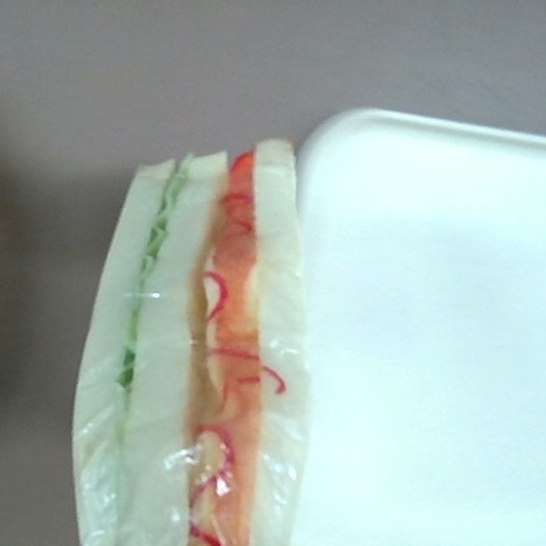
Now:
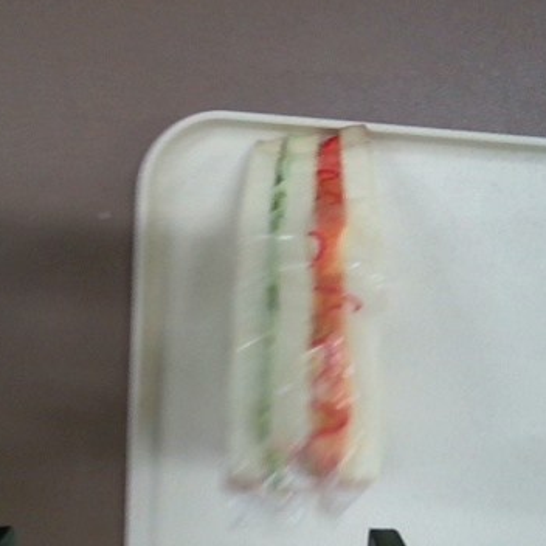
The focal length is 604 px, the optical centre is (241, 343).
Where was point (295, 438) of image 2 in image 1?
moved
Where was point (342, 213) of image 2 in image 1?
moved
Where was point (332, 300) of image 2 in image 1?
moved
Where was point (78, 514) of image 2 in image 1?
hidden
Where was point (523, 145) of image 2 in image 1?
out of view
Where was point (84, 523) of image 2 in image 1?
hidden
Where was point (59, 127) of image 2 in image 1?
[232, 112]
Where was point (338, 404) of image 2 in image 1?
moved
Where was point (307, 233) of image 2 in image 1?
moved
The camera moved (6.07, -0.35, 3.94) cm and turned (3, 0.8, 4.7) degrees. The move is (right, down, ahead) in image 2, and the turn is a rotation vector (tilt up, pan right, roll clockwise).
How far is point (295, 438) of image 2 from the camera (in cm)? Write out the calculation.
Match in image 1: it moved, so can't triangulate
Depth ≈ 22.6 cm
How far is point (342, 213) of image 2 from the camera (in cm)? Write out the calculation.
Match in image 1: it moved, so can't triangulate
Depth ≈ 23.5 cm
